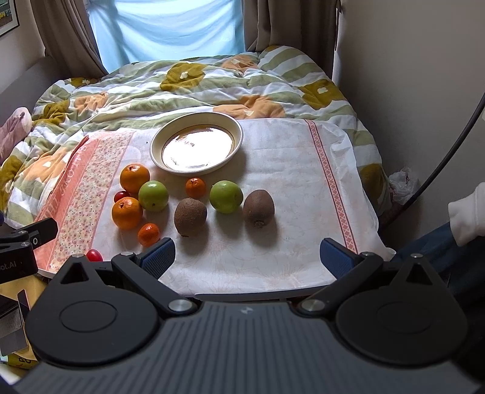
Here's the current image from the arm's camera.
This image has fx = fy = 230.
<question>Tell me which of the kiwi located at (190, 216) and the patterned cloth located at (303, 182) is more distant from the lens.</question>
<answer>The patterned cloth</answer>
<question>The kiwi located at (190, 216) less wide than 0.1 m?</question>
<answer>Yep</answer>
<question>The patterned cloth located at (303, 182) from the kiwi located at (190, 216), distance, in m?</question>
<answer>0.218 m</answer>
